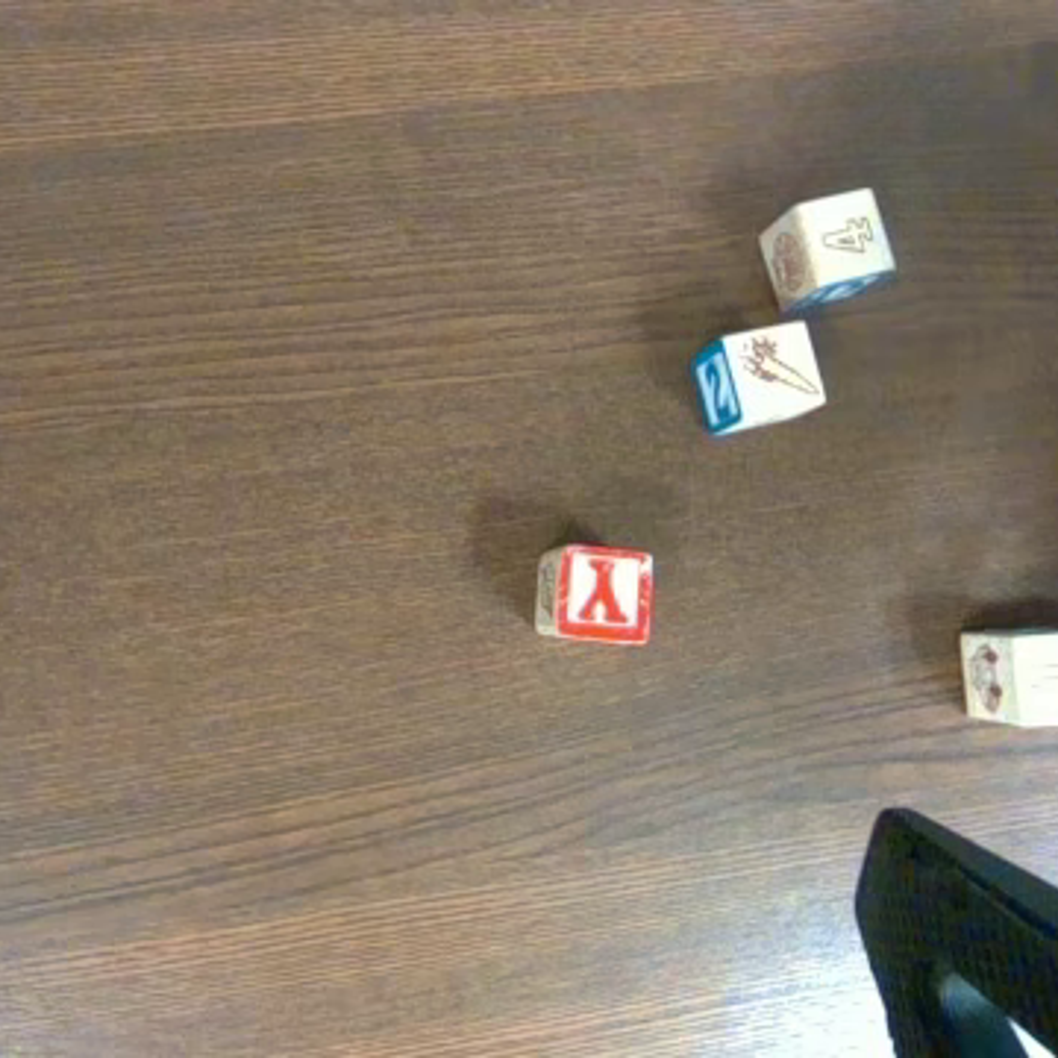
Suppose the camera were aimed squarely at the red-faced cube near <595, 577>. Which way, left or right, should it pan to center the pale block near <759, 377>?
Answer:
right
Which side of the pale block near <759, 377> needs a block so the red-faced cube near <595, 577> can't slide sideways into it, right or left, from the camera's view?
Answer:
left
